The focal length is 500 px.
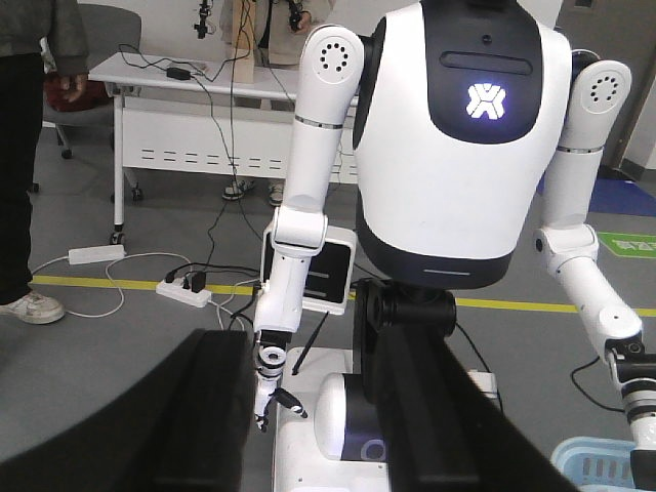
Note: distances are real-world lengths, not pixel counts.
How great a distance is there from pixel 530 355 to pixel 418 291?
1.294 meters

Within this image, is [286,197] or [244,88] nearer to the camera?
[286,197]

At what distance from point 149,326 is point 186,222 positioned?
843 mm

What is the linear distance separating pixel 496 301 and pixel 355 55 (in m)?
1.832

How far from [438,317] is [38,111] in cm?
134.4

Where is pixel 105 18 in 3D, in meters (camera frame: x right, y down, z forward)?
(-1.150, -1.132, 2.820)

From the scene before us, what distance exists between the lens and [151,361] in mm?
1681

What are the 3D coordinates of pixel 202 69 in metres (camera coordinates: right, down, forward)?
(-0.490, -0.682, 2.239)

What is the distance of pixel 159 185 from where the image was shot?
9.798 ft

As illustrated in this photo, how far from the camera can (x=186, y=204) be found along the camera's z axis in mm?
2791

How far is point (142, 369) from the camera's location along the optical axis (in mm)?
1648

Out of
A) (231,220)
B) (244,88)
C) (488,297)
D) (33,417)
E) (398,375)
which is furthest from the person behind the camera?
(231,220)

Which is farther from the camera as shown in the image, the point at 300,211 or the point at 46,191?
the point at 46,191

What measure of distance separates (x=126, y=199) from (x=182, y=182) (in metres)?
0.372

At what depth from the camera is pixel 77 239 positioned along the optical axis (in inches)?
92.03

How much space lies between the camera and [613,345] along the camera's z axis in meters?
0.784

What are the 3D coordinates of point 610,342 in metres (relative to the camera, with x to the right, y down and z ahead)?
(0.459, 0.184, 0.790)

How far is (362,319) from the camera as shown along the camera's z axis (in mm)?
1142

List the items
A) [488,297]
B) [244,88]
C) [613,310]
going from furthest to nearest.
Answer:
1. [488,297]
2. [244,88]
3. [613,310]

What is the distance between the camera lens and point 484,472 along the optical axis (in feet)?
0.258

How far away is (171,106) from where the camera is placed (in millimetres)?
2248

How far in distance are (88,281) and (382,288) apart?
1504 mm

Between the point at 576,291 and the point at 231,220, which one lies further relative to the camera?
the point at 231,220
